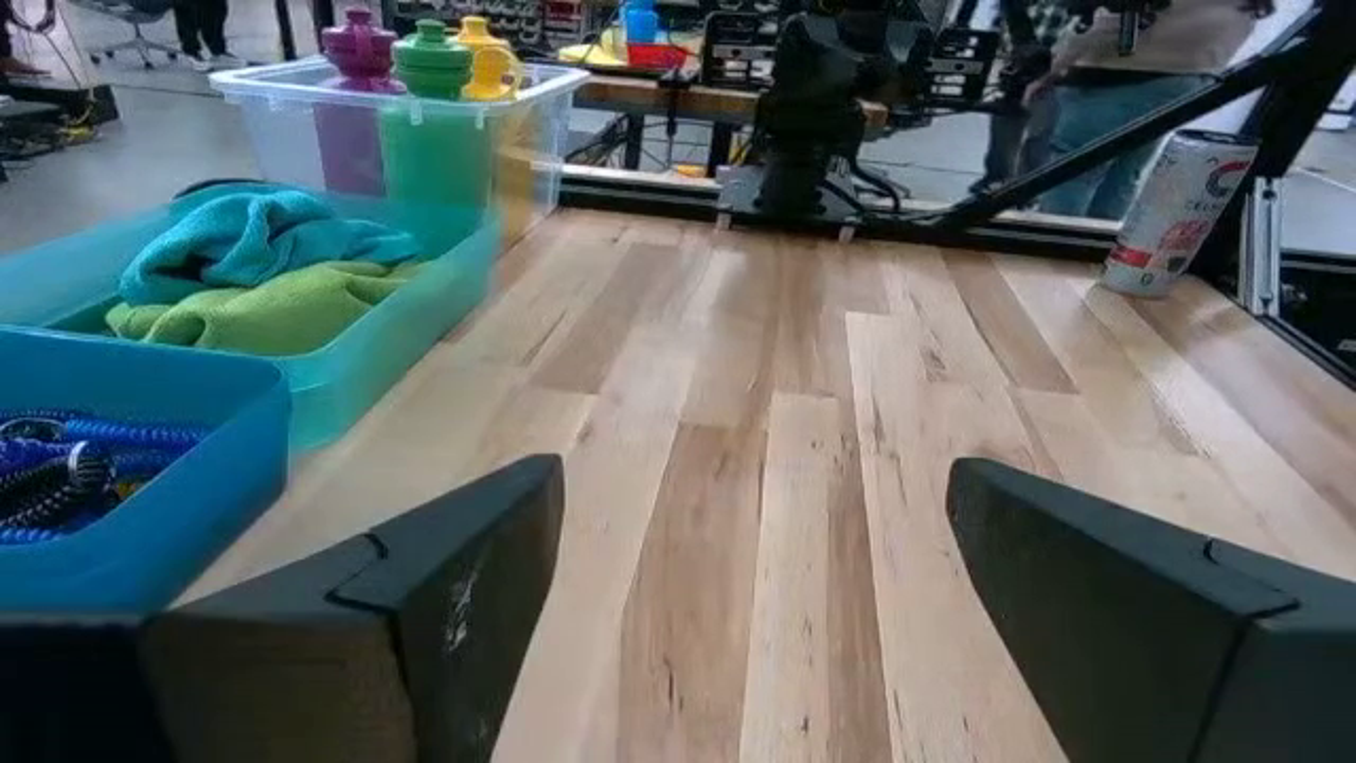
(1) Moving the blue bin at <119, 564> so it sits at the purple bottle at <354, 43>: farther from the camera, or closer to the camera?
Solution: farther
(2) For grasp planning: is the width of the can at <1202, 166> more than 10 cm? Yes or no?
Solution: no
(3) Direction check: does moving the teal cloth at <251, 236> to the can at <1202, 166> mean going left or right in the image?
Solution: right
